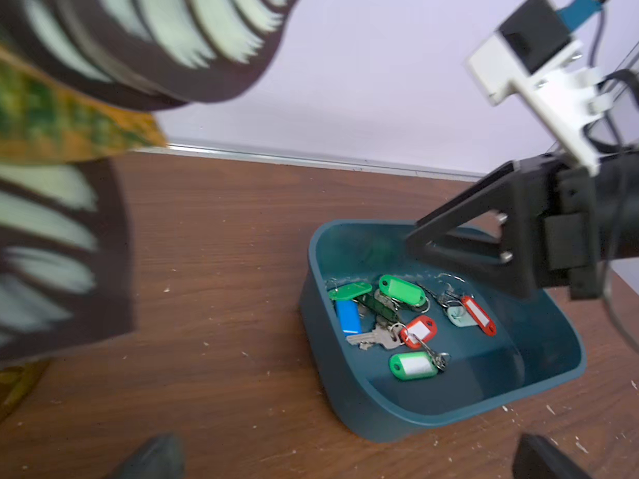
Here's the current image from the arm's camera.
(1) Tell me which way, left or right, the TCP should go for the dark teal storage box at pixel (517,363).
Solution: Right.
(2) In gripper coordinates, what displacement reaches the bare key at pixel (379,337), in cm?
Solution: Right 3.5 centimeters, down 12.5 centimeters, forward 18.1 centimeters.
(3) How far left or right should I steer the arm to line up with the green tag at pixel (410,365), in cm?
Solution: Right 6.1 centimeters.
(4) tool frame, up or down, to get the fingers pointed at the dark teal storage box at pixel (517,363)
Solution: Down.
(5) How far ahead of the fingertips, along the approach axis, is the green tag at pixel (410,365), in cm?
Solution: 16.3 centimeters.
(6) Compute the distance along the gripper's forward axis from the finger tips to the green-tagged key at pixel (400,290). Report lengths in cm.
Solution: 23.2 centimeters.
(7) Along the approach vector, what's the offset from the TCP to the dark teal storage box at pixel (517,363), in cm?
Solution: 20.3 centimeters.
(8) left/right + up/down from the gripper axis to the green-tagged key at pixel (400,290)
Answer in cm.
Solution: Right 6.0 centimeters, down 11.2 centimeters.
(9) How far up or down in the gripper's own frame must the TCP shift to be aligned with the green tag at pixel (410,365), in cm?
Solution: Down 13.9 centimeters.
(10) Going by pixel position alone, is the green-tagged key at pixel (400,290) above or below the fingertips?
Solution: Above.
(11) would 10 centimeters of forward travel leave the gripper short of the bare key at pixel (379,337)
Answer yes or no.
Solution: Yes.
